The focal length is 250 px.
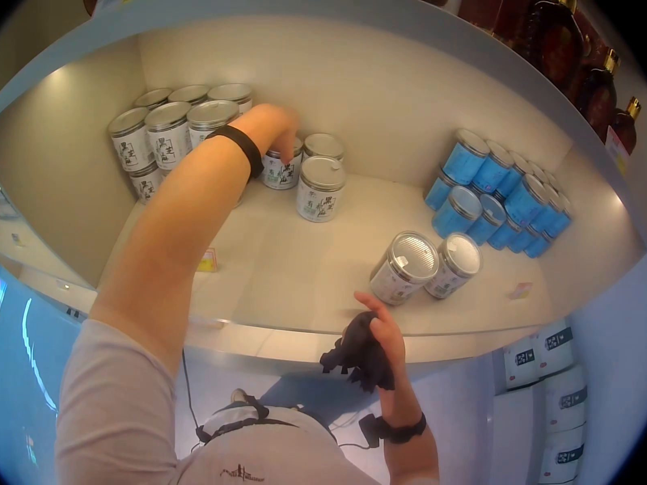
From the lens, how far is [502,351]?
149.2 cm

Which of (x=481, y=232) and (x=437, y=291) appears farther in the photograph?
(x=481, y=232)

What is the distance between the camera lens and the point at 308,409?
50.11 inches

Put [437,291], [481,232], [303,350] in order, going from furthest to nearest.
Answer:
[303,350]
[481,232]
[437,291]

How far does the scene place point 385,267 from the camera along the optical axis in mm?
365

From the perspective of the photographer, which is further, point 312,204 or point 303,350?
point 303,350

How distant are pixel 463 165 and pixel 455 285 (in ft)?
0.821

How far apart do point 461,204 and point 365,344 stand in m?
0.349

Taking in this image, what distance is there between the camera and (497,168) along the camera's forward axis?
43.7cm

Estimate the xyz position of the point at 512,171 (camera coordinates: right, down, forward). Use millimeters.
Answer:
(446, -169, 443)

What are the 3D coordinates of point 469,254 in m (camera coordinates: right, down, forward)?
(0.248, 0.019, 0.368)

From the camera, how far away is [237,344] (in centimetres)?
62.1

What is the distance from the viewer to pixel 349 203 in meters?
0.515

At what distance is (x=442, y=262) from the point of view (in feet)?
1.233

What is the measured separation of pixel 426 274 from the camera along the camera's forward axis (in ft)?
1.119

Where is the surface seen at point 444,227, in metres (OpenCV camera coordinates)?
(0.262, -0.035, 0.493)

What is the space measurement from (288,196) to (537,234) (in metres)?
0.637

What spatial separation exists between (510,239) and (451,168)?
9.87 inches

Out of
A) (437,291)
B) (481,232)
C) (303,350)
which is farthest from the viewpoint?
(303,350)

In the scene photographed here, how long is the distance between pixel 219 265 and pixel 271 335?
364 millimetres

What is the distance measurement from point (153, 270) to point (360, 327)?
255 millimetres

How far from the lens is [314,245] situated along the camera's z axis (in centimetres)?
44.9
